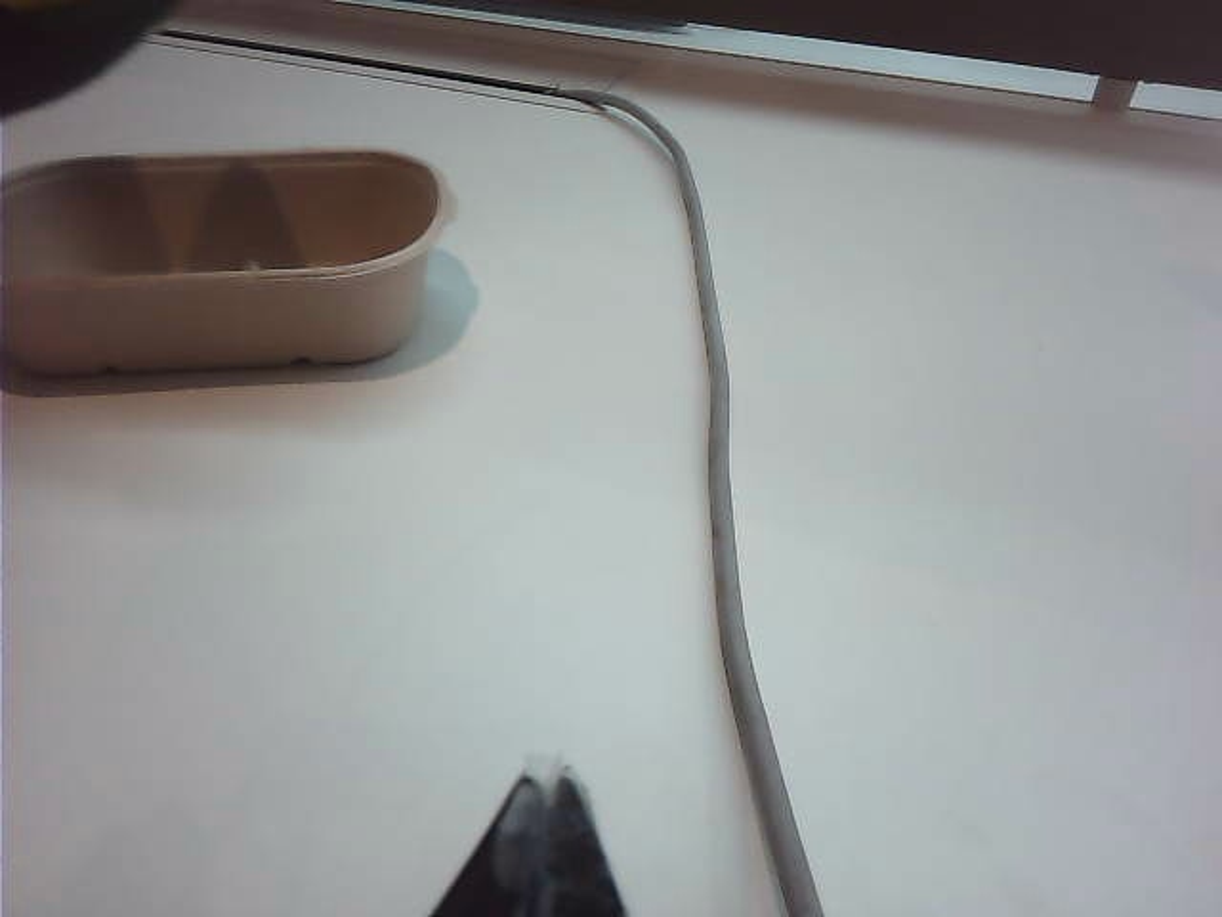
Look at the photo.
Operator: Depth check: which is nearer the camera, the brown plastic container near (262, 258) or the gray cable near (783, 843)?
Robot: gray cable
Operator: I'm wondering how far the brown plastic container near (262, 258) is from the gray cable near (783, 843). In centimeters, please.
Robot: 32.9
